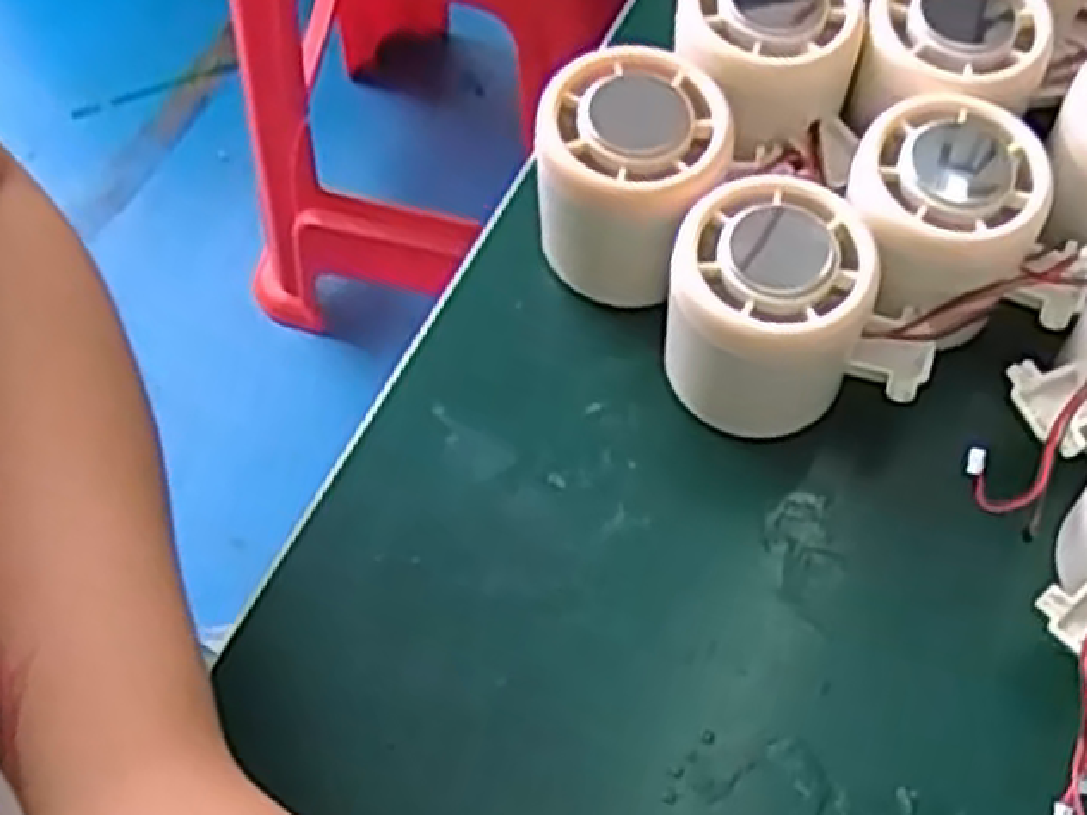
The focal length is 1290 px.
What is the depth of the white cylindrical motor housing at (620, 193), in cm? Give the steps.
Edges: (632, 45), (632, 309)
Actual size ≈ 7.8 cm
Size in pixels = 309 - 45 = 264 px
Distance = focal length * actual size / size in pixels = 1290 * 7.8 / 264 = 38.1 cm
